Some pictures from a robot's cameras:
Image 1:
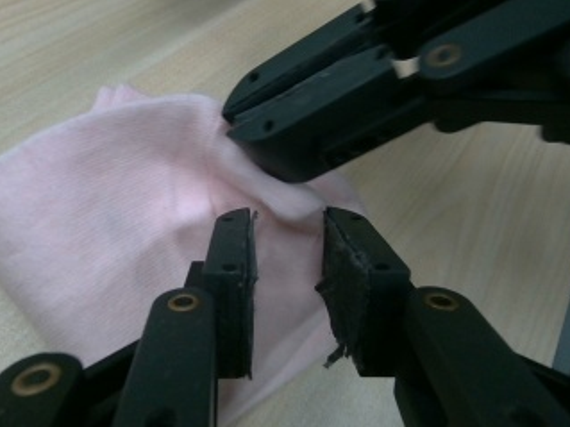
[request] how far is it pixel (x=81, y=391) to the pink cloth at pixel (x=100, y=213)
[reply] 0.047 metres
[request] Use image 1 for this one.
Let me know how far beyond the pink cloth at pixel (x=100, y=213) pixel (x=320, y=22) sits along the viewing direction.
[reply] 0.092 metres
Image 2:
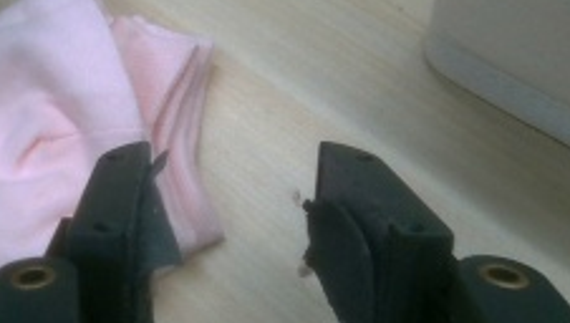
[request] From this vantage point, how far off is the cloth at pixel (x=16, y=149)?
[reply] 0.146 metres
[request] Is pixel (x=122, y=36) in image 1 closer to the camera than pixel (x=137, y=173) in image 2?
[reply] no
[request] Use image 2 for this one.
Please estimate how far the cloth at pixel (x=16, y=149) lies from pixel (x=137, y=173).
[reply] 0.083 metres
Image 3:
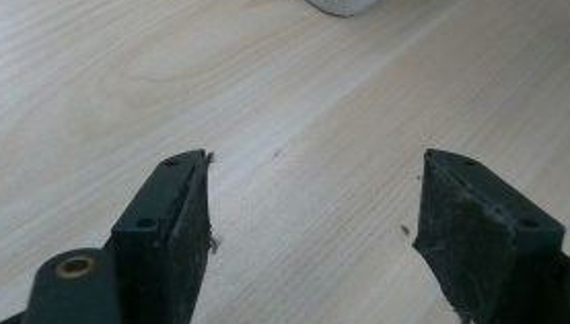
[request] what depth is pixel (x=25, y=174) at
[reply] 0.163 metres
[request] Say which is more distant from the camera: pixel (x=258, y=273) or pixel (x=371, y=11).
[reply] pixel (x=371, y=11)
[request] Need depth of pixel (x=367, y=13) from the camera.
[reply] 0.224 metres
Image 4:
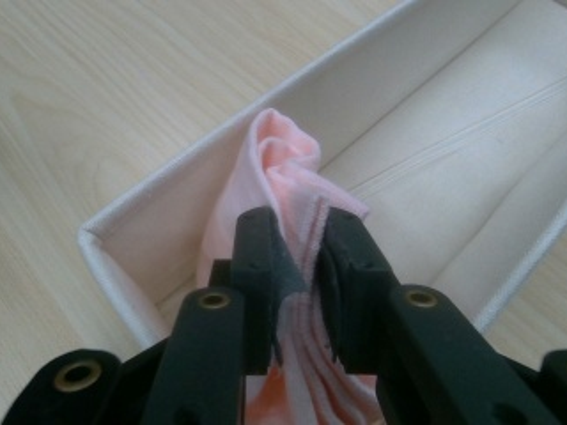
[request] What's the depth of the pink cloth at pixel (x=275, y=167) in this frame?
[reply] 0.119 metres
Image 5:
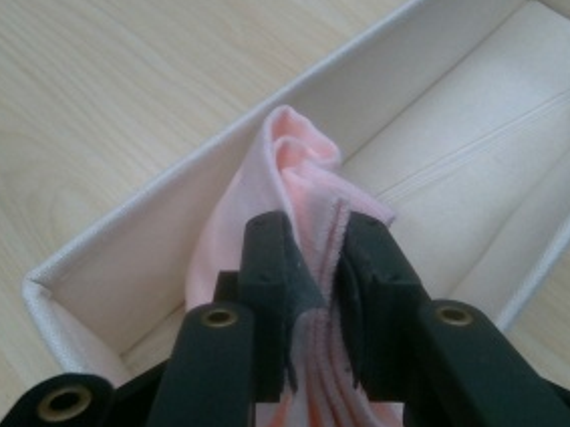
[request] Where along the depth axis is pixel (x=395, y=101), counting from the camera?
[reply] 0.246 metres
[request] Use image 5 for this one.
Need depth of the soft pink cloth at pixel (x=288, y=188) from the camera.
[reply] 0.112 metres
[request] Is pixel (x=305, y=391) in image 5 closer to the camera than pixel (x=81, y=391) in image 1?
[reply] no
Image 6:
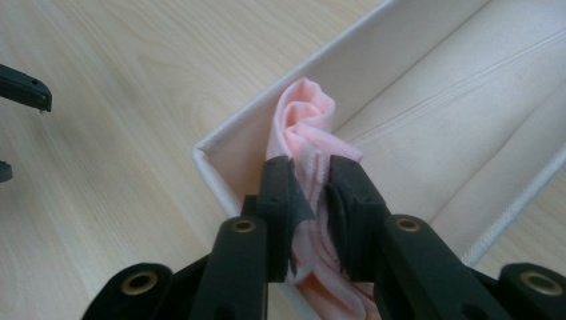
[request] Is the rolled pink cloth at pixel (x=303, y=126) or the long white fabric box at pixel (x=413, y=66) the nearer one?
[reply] the rolled pink cloth
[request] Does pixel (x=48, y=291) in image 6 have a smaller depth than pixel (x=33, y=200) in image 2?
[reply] no
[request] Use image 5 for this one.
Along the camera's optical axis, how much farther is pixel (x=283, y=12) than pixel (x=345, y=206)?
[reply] 0.229 metres
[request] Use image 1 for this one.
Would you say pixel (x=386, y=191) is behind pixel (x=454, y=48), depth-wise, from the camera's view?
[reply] yes
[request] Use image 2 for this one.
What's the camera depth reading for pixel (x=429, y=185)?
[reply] 0.152 metres
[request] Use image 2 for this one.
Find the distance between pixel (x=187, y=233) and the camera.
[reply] 0.145 metres
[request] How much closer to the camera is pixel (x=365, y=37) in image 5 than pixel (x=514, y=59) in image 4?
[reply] 0.114 metres
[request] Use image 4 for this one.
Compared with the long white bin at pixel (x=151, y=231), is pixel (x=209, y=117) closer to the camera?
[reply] no
